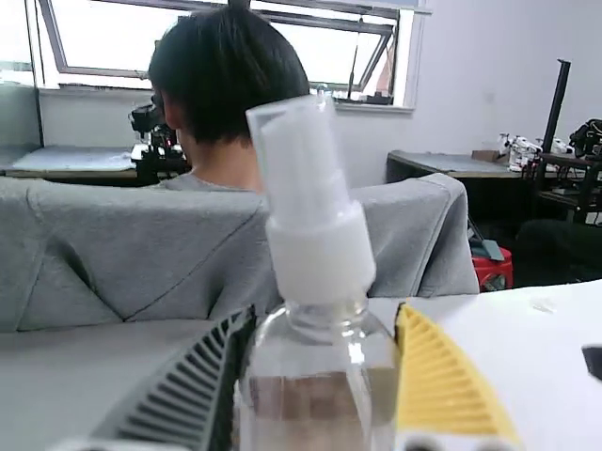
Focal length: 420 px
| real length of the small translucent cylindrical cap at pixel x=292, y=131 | 27 mm |
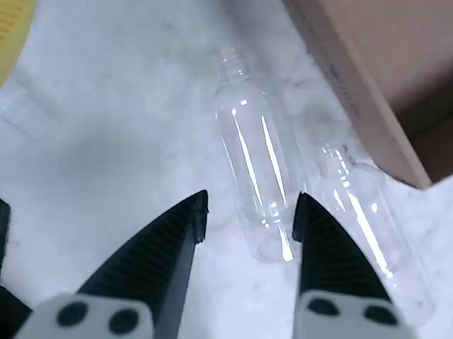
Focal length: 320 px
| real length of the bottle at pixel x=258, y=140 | 137 mm |
